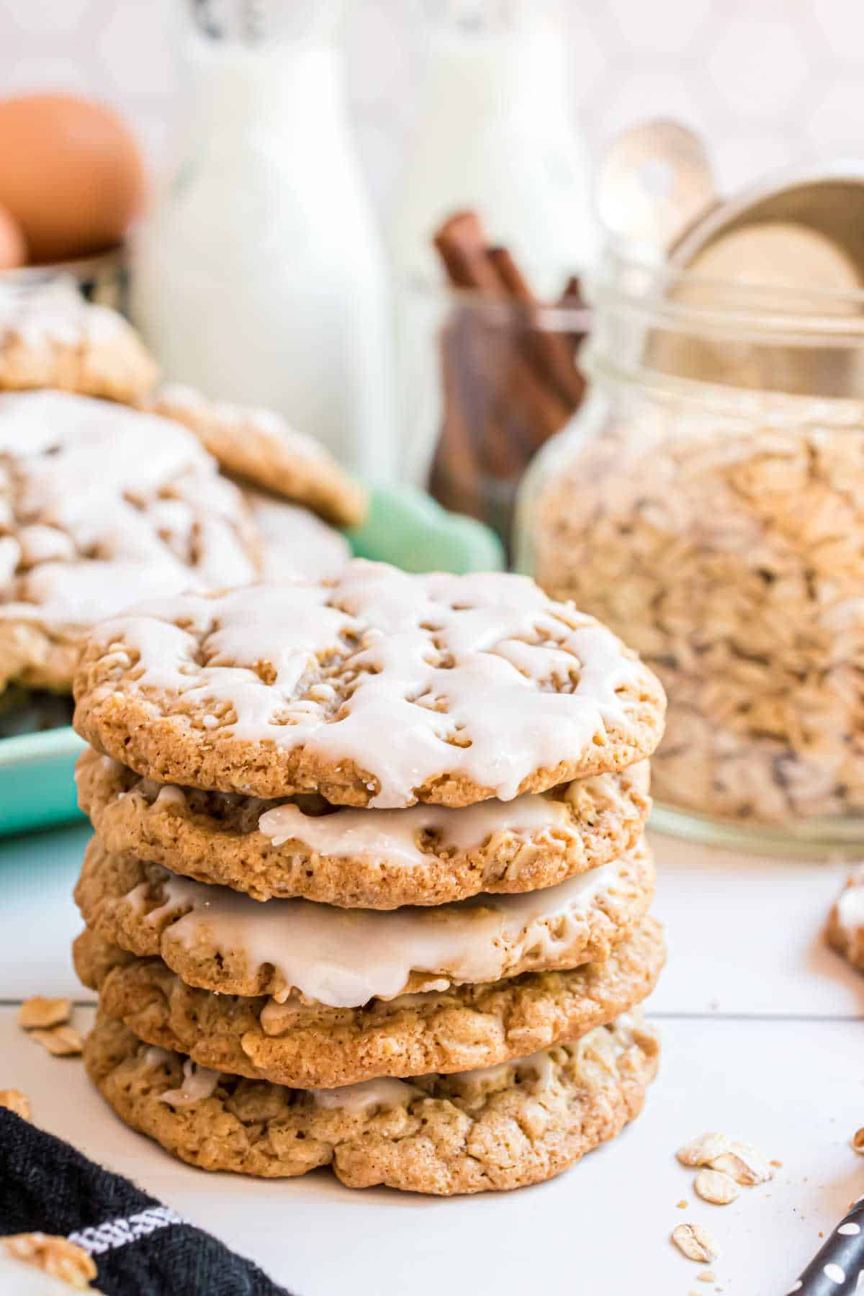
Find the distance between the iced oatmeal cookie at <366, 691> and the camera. 31.7 cm
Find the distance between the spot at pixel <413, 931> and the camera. 31.2 cm
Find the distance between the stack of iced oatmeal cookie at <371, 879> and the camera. 29.9 cm
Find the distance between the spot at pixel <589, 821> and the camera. 31.6 cm
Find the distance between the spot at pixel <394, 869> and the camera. 29.9 cm
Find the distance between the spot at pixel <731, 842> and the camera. 42.1 cm
